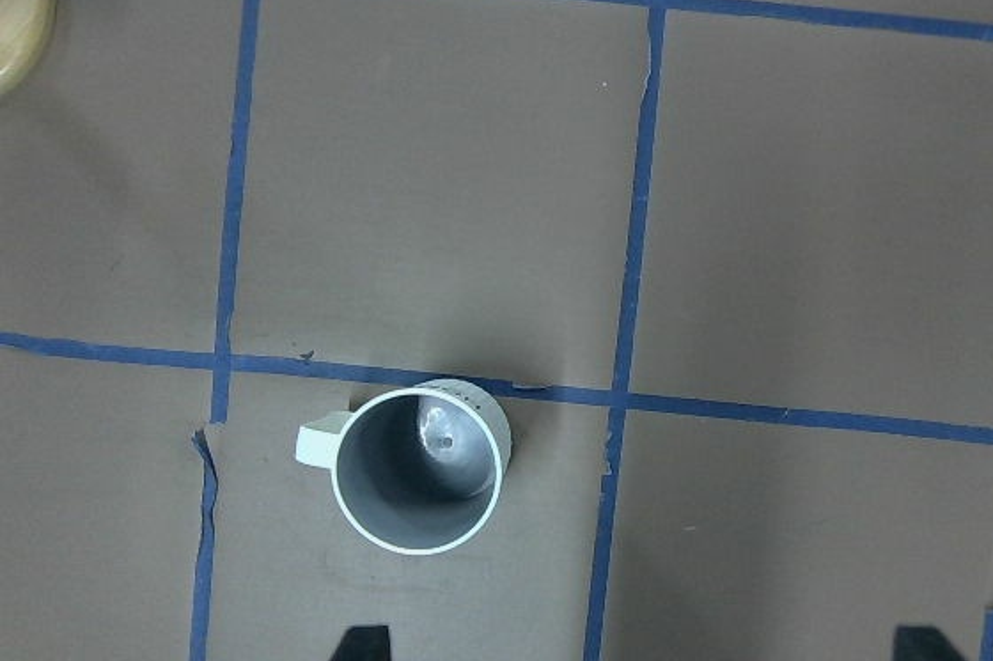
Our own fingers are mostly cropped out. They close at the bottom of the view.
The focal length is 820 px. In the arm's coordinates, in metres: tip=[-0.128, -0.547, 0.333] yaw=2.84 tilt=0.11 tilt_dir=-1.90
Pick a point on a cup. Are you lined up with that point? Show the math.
Cup: at (415, 459)
Where the gripper would land: (597, 448)
Gap right in the image ≈ -0.110 m
Gap up in the image ≈ -0.005 m
Image right, in the arm's axes = (cos(yaw), sin(yaw)) = (cos(2.84), sin(2.84)) = (-0.955, 0.297)
Image up, in the arm's axes = (-sin(yaw), cos(yaw)) = (-0.297, -0.955)
Move = gap right × image right + gap up × image up = -0.110 × (-0.955, 0.297) + (-0.005) × (-0.297, -0.955) = (0.107, -0.028) m
New position = tip + move = (-0.128, -0.547) + (0.107, -0.028) = (-0.021, -0.575) m
Distance to move = √(0.107² + (-0.028)²) = 0.111 m
Lined up (within 0.02 m)? 0.111 ≥ 0.02, so no
